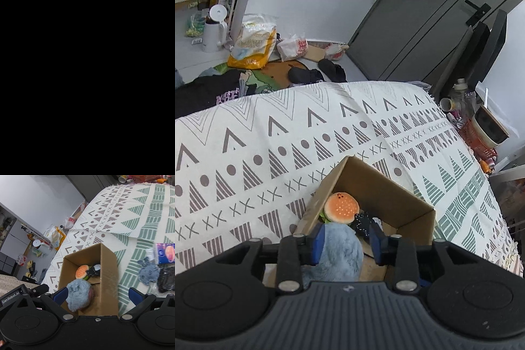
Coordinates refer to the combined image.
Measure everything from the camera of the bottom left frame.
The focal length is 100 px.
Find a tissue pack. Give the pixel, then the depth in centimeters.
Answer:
(167, 253), 17.9 centimeters

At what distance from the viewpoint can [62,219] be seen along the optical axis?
1349mm

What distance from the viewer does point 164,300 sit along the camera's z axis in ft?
0.217

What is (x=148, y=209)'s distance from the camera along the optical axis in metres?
0.300

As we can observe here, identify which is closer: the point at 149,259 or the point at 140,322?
the point at 140,322

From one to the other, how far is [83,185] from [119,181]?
859 mm

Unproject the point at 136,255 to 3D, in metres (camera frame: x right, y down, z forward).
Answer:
(0.142, -0.020, 0.268)

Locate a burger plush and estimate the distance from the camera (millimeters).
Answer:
(82, 271), 330 millimeters

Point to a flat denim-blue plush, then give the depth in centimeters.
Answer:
[148,274], 20.5 centimeters

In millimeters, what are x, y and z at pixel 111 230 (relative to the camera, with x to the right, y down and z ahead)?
(89, -122, 365)

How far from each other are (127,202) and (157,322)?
0.476 m

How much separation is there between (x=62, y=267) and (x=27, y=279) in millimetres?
1195

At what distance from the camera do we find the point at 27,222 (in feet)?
3.410

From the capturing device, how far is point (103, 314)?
17.1 centimetres

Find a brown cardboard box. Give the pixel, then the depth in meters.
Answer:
(108,266), 0.235 meters

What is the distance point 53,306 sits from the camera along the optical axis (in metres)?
0.068

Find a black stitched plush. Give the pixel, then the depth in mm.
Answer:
[94, 271], 302 mm

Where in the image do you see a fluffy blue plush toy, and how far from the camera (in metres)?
(79, 295), 0.257 metres

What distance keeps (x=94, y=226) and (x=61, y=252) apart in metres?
0.206

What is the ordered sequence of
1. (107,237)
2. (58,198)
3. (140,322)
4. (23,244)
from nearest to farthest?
(140,322)
(107,237)
(58,198)
(23,244)

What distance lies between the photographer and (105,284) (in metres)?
0.205

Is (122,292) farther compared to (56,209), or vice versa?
(56,209)

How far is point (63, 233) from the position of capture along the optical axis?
4.109ft
